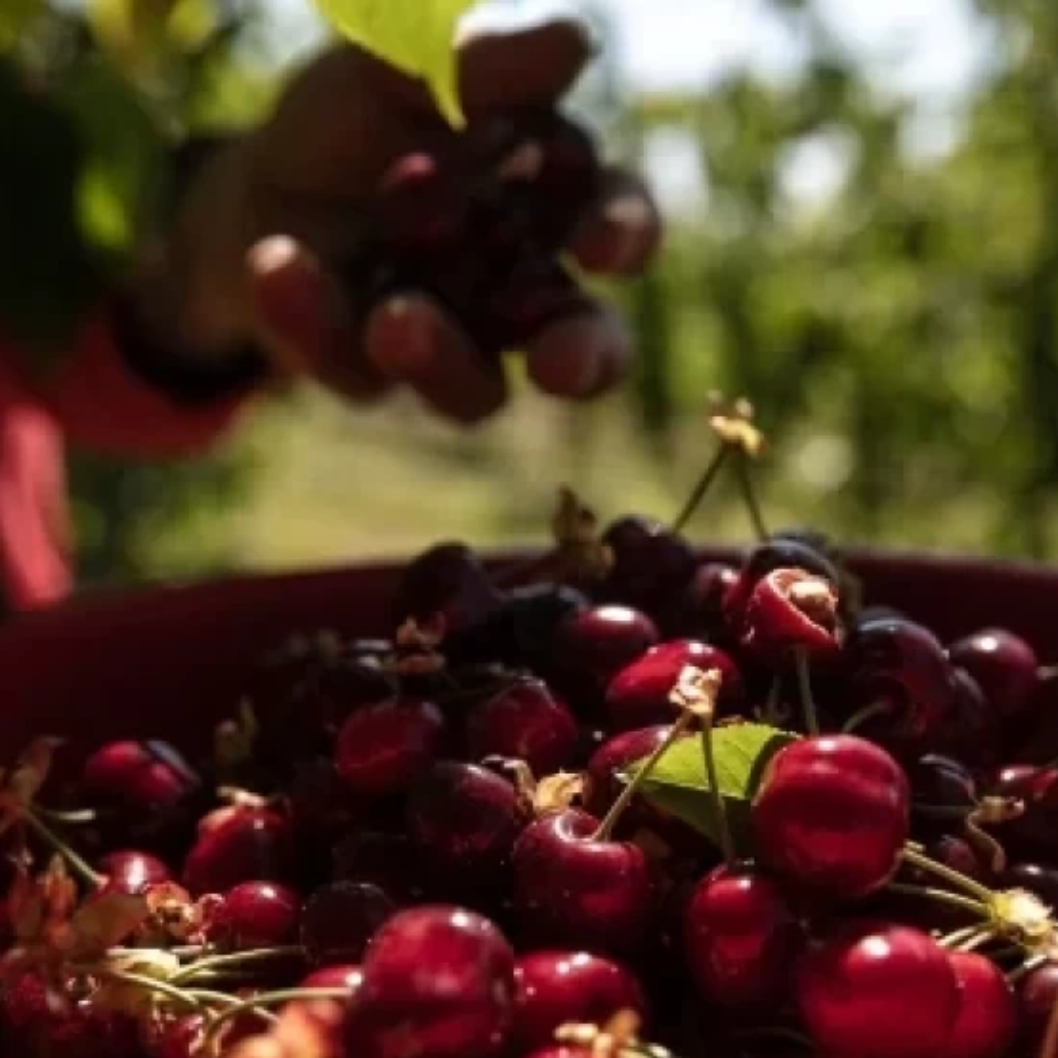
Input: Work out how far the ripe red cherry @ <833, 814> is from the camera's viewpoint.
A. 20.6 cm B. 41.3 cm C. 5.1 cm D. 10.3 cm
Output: B
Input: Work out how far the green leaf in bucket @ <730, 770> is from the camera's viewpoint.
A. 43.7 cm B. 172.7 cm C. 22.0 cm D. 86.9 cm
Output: A
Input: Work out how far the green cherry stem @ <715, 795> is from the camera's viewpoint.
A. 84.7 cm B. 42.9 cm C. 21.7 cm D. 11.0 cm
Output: B
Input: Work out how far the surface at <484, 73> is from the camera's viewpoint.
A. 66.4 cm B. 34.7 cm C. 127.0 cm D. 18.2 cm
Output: A
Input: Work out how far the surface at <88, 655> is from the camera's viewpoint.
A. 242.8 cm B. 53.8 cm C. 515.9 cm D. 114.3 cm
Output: B
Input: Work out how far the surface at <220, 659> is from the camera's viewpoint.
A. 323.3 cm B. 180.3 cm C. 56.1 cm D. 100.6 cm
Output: C
